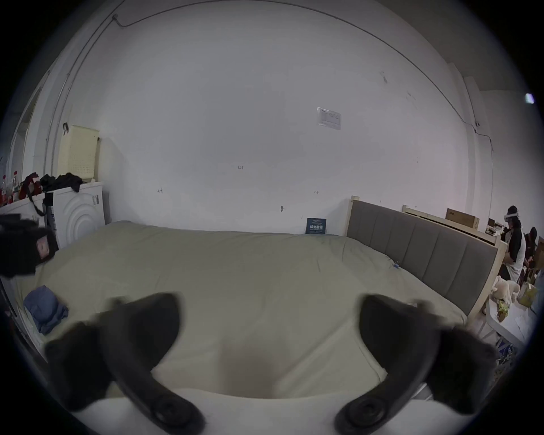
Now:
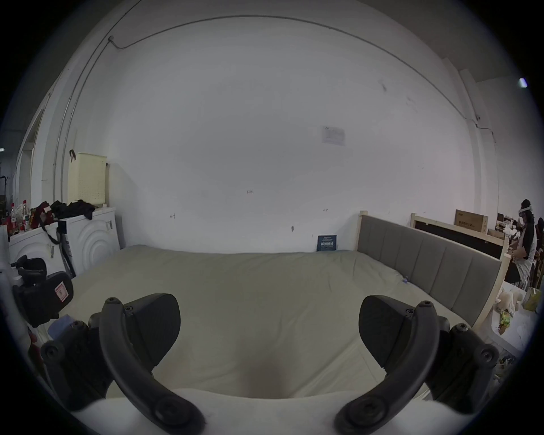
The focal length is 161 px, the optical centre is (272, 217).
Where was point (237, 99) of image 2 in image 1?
[234, 77]
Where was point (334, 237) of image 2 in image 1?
[324, 221]
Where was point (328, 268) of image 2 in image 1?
[316, 249]
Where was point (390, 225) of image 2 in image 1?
[382, 210]
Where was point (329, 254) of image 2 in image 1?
[318, 237]
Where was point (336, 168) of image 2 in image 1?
[329, 151]
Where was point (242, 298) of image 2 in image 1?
[224, 272]
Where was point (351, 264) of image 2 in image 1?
[340, 247]
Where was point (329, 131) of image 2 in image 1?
[325, 115]
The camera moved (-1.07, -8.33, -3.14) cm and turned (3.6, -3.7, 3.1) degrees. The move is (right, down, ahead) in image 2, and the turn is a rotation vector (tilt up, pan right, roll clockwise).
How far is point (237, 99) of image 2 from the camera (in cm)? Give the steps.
Match in image 1: (234, 77)
Lens distortion: too large to triangulate
Depth by eye ≈ 105.3 cm
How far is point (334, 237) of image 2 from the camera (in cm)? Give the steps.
Match in image 1: (324, 221)
Lens distortion: small
Without the rotation = (324, 221) rotated by (-3.6, 3.7, -3.1) degrees = (336, 228)
Parallax in y = 228 - 237 = -9 px, too small to triangulate
Depth by eye ≈ 131.3 cm
